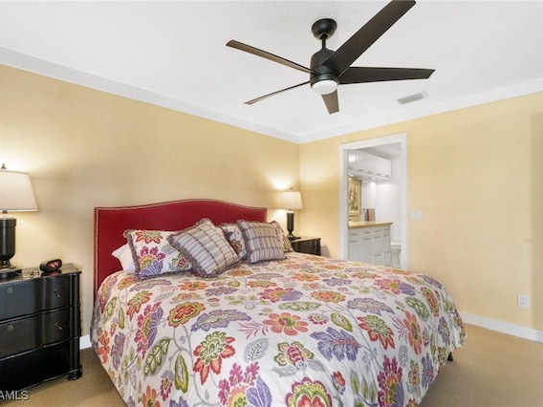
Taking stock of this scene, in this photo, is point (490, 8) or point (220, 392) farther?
point (490, 8)

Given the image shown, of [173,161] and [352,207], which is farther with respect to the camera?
[352,207]

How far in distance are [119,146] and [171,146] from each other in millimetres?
530

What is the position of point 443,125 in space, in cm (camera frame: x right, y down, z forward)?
(198, -90, 313)

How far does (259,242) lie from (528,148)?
2.75 meters

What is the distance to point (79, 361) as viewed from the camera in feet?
6.64

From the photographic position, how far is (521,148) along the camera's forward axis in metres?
2.67

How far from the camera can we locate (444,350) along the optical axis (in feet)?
5.80

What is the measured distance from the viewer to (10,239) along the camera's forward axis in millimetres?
1855

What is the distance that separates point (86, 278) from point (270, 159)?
2679 mm

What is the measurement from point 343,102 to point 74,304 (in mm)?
3213

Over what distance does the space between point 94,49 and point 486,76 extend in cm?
340

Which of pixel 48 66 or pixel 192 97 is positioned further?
pixel 192 97

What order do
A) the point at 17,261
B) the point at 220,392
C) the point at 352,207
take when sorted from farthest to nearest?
the point at 352,207 > the point at 17,261 > the point at 220,392

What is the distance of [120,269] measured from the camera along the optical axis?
2480 millimetres

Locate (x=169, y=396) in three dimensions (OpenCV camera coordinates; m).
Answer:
(-0.43, 0.81, 1.13)

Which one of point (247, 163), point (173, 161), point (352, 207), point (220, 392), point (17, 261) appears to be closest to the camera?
point (220, 392)

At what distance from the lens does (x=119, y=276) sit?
2.16 metres

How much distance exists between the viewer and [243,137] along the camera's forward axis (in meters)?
3.69

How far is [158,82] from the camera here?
2.62 meters

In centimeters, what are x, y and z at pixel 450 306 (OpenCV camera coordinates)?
(134, 77, 203)

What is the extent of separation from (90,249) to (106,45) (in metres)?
1.71

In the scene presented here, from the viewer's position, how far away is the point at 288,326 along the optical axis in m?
1.17
